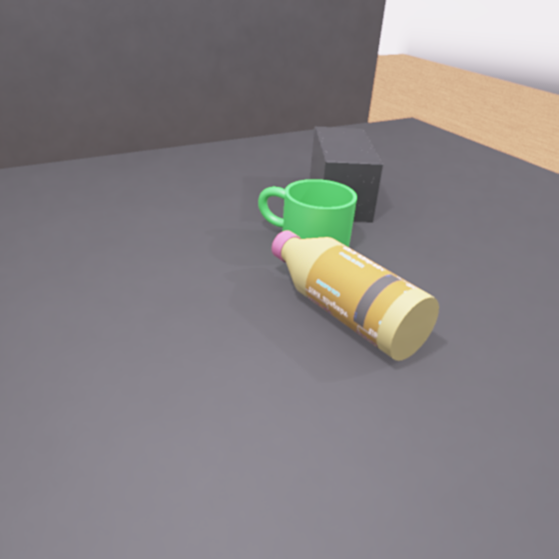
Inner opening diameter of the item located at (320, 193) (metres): 0.072
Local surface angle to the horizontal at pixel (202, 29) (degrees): 90
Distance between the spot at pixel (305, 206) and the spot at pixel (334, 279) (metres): 0.119
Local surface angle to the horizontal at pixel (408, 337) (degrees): 90
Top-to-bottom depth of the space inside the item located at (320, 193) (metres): 0.060
